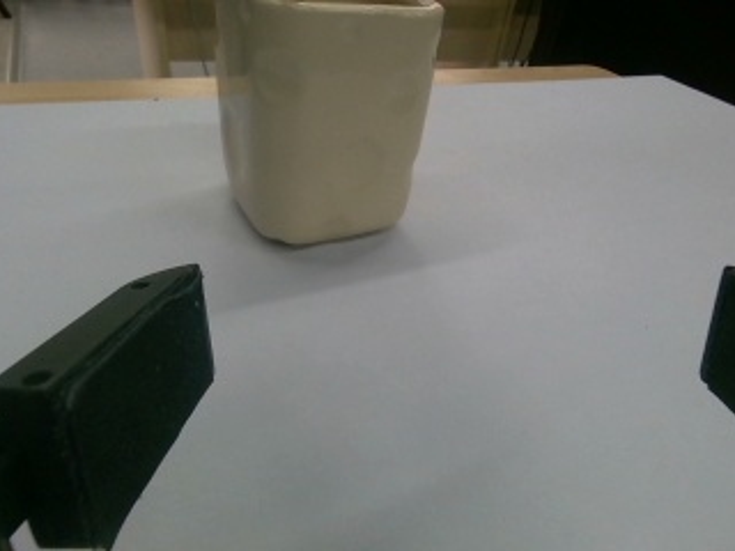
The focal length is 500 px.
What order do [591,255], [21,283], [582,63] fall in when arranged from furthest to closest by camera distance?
1. [582,63]
2. [591,255]
3. [21,283]

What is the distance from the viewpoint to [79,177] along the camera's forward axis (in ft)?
0.91

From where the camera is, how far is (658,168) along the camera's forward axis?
1.243 ft

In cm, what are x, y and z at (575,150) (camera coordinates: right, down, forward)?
(16.8, -10.1, 39.0)

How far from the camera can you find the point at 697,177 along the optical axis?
1.228 ft

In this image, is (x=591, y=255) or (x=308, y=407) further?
(x=591, y=255)

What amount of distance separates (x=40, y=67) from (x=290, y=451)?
2.69 meters

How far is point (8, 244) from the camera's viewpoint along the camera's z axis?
23.0cm

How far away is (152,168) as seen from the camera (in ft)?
0.96

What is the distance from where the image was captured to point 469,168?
342 mm

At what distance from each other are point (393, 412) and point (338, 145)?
4.33 inches

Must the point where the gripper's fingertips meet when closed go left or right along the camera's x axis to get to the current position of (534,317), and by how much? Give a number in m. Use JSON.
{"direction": "right", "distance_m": 0.059}

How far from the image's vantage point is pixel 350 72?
0.19 metres

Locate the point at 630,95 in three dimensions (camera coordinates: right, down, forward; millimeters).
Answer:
(288, -197, 523)

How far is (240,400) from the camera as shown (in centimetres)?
17.8

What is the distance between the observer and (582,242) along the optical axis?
284 millimetres

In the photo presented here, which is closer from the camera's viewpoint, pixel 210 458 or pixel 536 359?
pixel 210 458

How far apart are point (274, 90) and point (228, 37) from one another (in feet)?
0.13

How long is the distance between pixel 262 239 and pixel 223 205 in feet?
0.12

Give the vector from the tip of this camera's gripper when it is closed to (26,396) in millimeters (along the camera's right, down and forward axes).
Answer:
(-56, 12, -52)

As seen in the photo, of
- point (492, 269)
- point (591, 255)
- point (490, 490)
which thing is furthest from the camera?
point (591, 255)

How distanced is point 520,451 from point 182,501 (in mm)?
110

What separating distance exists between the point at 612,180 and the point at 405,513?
0.30m

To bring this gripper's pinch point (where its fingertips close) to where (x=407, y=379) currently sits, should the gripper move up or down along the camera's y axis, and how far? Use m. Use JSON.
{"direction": "down", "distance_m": 0.038}

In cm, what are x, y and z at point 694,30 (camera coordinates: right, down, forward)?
(73.9, -55.3, 106.5)

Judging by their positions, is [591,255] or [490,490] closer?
[490,490]

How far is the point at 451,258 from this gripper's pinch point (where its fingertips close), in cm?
14.9
